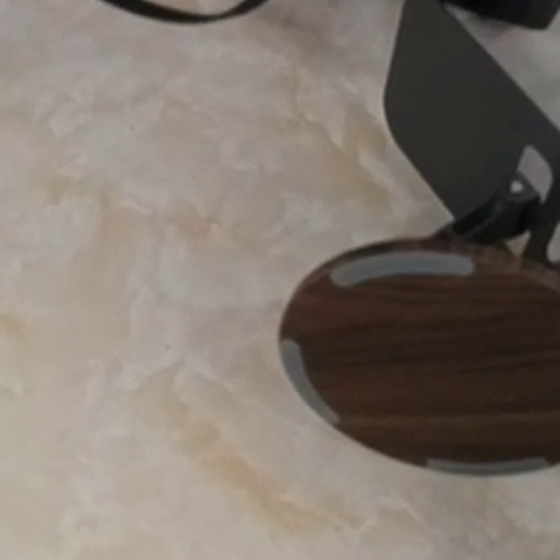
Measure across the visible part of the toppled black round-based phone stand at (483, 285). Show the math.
Physical size ~ 10.6 cm
Endpoints: (413, 463), (548, 121)
Size in pixels = sqrt((548 - 413)**2 + (463 - 121)**2) = 368 px
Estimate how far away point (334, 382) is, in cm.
28.9
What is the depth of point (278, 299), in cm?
35.1
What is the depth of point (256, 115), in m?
0.398
